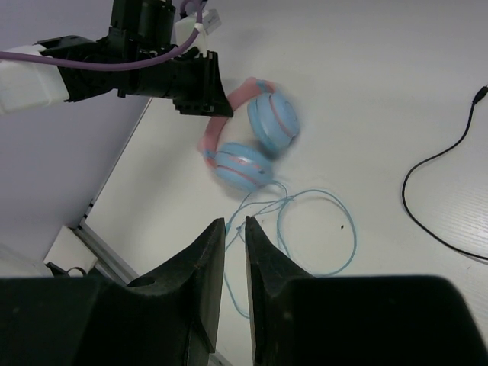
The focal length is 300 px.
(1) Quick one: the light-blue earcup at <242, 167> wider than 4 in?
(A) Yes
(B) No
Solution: (B)
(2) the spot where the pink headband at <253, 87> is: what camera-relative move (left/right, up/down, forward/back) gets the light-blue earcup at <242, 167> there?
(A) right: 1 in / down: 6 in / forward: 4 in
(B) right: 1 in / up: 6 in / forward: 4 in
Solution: (B)
